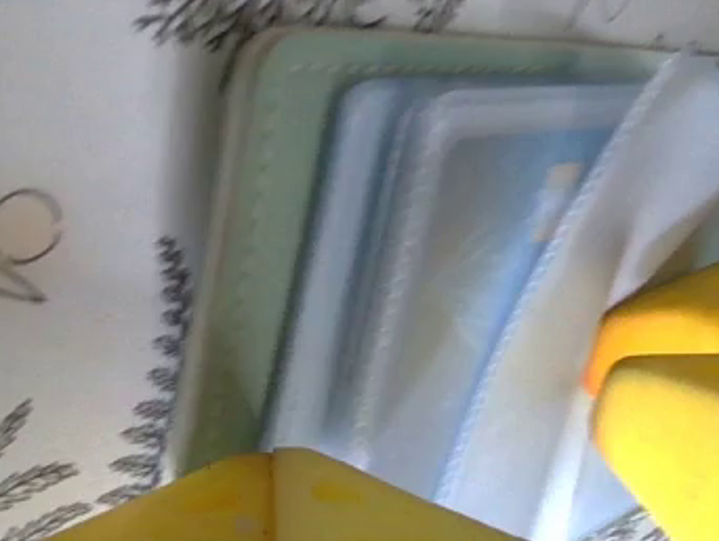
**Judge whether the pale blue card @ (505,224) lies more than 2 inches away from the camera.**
yes

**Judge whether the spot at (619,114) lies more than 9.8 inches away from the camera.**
no

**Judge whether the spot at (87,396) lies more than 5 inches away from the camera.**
no

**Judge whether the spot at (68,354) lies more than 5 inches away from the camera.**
no

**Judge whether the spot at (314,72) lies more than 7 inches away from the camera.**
no

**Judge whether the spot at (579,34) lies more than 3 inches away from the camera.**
yes

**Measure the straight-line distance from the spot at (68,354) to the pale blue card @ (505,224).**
Somewhere around 2.5 inches.

